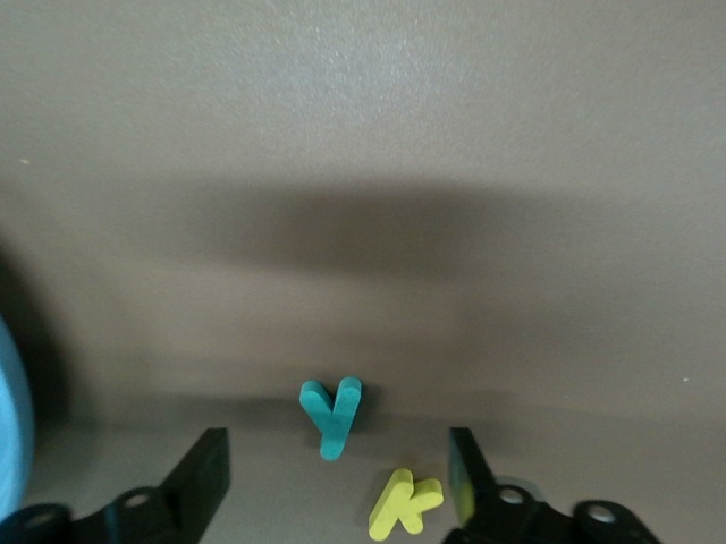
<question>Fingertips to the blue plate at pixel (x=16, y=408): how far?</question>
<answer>I'd put it at 10.9 centimeters.</answer>
